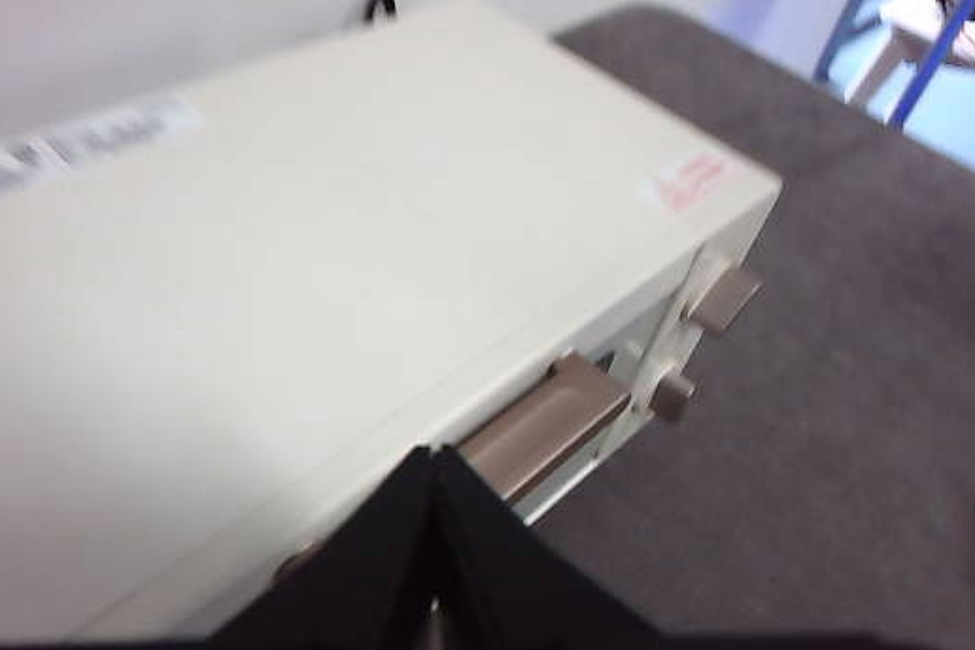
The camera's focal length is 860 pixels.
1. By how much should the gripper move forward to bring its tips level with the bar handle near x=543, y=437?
around 15 cm
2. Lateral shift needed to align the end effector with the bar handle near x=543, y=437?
right by 4 cm
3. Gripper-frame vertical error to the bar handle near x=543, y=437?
down by 7 cm
